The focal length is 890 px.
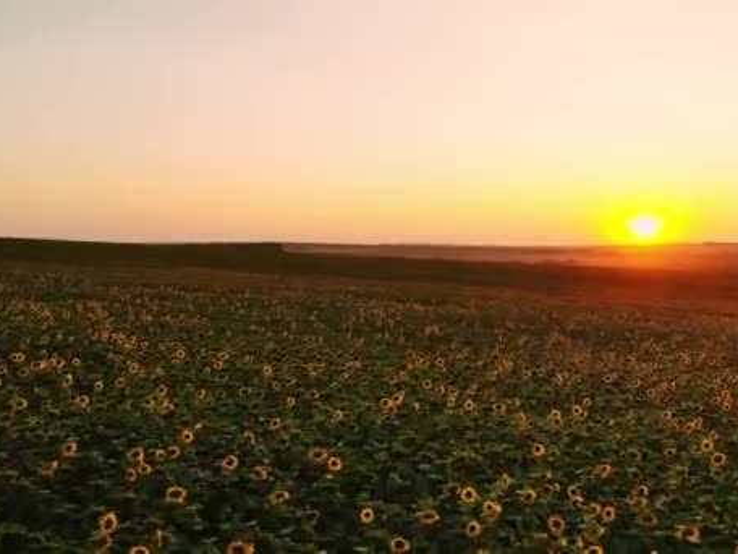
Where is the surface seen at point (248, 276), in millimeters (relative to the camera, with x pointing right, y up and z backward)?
(-7636, 49, -56496)

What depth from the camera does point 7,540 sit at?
808 centimetres

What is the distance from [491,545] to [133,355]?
10290 millimetres

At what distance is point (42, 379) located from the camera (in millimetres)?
14686

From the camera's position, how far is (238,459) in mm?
11269

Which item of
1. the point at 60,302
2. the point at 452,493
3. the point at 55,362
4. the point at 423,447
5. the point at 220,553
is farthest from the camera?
the point at 60,302

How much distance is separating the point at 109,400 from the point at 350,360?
716cm

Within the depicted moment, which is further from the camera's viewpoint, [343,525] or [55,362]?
[55,362]

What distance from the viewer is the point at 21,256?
6319 cm

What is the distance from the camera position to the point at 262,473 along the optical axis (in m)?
10.2

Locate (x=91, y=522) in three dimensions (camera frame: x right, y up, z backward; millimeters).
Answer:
(-2742, -2423, -8788)

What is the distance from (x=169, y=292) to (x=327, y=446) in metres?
24.1

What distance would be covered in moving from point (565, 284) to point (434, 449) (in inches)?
2517

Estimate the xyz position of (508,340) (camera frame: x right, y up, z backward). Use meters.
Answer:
(4.27, -1.95, -27.38)

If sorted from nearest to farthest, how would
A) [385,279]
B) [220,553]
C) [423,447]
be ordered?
1. [220,553]
2. [423,447]
3. [385,279]

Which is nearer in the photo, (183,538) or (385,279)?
(183,538)

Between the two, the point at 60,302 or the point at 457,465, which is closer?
the point at 457,465

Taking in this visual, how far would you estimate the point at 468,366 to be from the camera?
68.4ft

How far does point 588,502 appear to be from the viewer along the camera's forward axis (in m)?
11.1

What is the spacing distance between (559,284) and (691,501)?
6408 centimetres

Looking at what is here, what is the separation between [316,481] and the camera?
10693 mm

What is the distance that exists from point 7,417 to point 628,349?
21.6 m

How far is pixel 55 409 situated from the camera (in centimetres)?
1272
